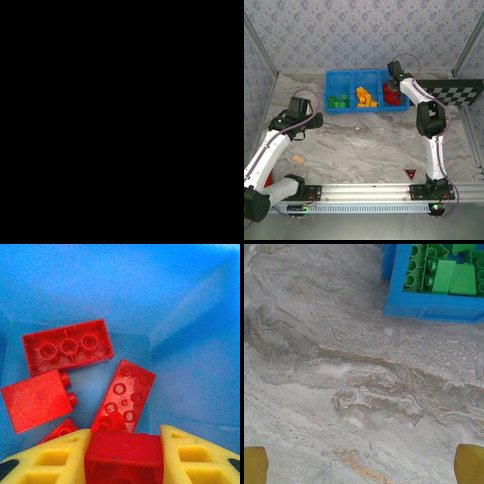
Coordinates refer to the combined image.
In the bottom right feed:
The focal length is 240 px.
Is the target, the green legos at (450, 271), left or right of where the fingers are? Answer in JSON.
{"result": "right"}
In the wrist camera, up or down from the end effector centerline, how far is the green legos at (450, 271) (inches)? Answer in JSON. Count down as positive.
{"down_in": -2.3}
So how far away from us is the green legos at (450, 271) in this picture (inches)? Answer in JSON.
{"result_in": 9.9}
